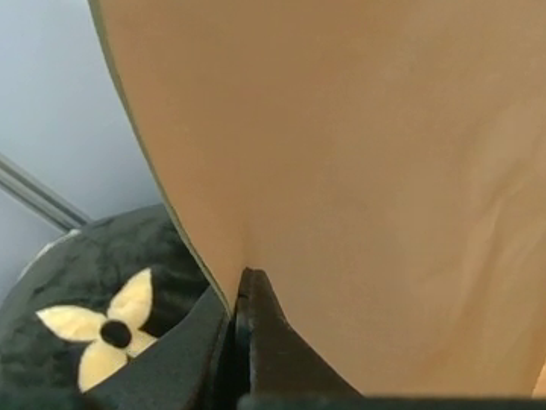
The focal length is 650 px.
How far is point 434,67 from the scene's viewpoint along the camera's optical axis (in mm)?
174

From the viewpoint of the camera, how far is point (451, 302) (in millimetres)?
188

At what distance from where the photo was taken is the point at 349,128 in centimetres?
15.8

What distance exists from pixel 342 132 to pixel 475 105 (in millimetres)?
51

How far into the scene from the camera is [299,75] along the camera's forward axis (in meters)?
0.148

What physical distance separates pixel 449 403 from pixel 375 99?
0.136 meters

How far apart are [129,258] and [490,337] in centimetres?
56.1

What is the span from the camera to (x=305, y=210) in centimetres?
15.1

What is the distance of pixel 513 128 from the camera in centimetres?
19.6

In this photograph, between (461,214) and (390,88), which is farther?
(461,214)

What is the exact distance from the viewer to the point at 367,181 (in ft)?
0.535

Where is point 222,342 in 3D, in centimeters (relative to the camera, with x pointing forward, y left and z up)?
(10.0, 0.8, -2.1)

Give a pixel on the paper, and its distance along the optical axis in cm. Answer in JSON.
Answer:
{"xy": [376, 72], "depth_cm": 16.2}

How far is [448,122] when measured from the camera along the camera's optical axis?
7.08 inches

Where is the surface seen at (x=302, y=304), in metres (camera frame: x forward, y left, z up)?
(0.149, -0.007, -0.023)

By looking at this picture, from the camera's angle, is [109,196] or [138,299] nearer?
[138,299]

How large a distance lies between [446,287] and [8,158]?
836 millimetres

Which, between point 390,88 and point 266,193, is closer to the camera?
point 266,193
